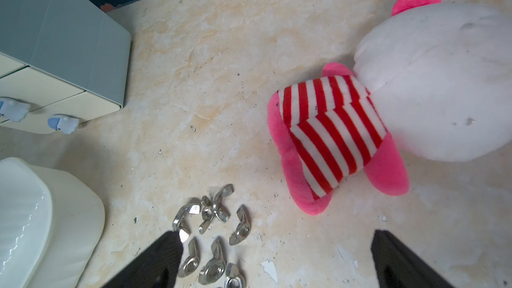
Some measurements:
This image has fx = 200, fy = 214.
Input: What's the gripper-frame vertical offset between the gripper's line and the plush toy? Tell me briefly.
Output: Moving 5.4 centimeters up aligns it.
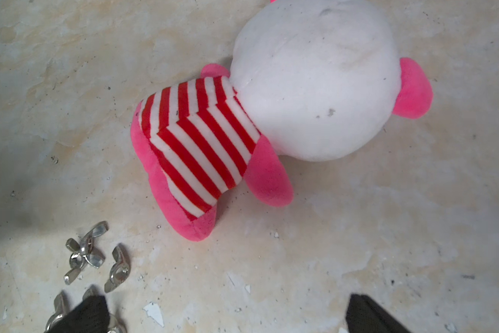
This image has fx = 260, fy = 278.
Input: What's the gripper-frame vertical offset between the gripper's line and the plush toy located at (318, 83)? Tell me briefly.
Output: Moving 6.2 centimeters up aligns it.
